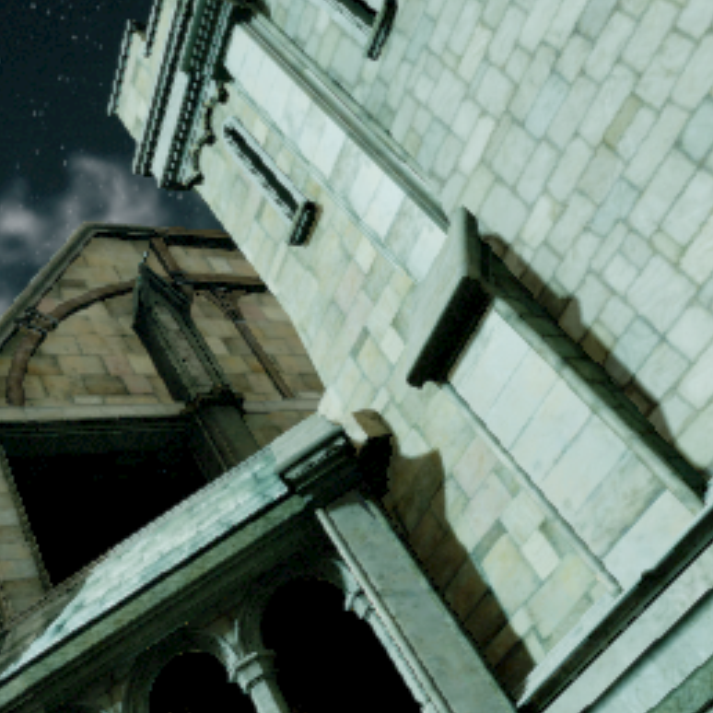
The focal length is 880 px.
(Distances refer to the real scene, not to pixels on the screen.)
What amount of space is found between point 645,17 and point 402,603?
440cm

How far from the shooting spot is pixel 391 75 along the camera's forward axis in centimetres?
885

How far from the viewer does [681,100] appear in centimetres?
622

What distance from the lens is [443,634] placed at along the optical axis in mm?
6836

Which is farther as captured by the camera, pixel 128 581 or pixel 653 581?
pixel 128 581

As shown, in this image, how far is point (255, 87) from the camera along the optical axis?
10.3m

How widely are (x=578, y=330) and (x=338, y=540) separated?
2564mm

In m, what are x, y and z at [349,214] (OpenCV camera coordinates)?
(-0.14, -1.32, 9.14)

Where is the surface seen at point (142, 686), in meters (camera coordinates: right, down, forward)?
(-2.12, 3.27, 8.13)

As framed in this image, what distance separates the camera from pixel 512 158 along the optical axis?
7414 millimetres

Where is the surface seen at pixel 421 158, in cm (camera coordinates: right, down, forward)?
(49, -165, 837)

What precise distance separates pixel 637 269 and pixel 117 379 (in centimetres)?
1062

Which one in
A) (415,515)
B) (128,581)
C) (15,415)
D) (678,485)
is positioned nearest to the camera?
(678,485)

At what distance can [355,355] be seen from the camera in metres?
9.03

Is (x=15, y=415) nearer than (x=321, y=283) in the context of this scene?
No

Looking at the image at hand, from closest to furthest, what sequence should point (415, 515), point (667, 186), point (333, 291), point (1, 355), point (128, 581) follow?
1. point (667, 186)
2. point (415, 515)
3. point (128, 581)
4. point (333, 291)
5. point (1, 355)

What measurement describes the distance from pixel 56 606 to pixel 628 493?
259 inches

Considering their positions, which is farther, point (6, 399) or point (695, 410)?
point (6, 399)

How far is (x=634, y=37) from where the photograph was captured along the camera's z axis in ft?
21.6

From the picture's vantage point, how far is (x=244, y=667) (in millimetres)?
7866

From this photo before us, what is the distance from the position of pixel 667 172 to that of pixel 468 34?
8.24 feet

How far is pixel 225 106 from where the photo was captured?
37.3 feet

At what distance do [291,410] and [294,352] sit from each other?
8.14 ft
